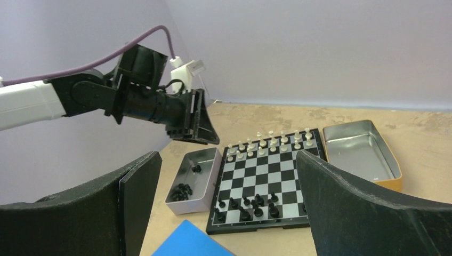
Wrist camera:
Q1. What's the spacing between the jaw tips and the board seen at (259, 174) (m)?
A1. 0.447 meters

